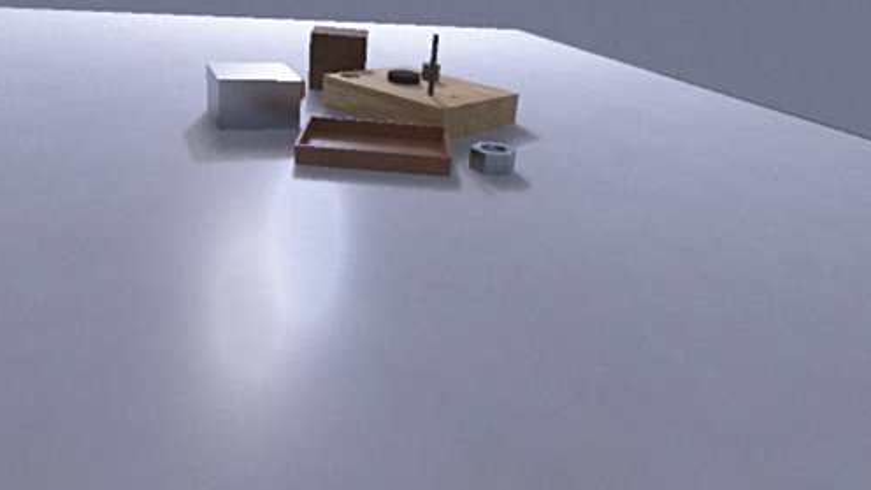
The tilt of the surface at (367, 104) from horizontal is 90°.
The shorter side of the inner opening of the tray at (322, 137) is 8cm.
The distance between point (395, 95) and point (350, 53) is 14cm.
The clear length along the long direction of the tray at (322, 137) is 11cm.
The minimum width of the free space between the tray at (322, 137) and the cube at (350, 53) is 17cm.
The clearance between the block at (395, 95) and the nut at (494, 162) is 6cm.
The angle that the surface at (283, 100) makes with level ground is 90°.
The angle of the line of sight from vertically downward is 66°.
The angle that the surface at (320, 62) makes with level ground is 90°.
